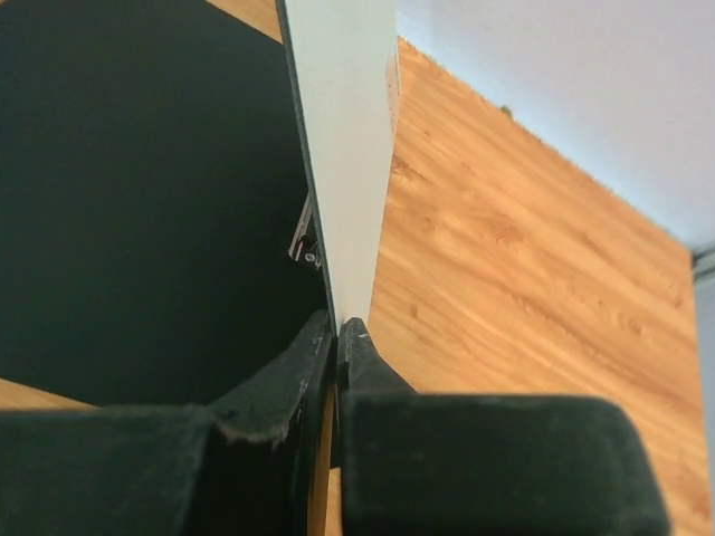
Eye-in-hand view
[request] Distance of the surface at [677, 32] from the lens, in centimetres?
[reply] 39.7 cm.
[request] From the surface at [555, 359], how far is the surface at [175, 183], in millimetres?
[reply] 302 mm.
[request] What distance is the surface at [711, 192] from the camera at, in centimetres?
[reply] 50.2 cm.
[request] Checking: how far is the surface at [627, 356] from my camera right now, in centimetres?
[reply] 41.2 cm.
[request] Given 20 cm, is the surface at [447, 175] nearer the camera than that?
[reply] No.
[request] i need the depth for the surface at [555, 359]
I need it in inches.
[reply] 14.7 in.
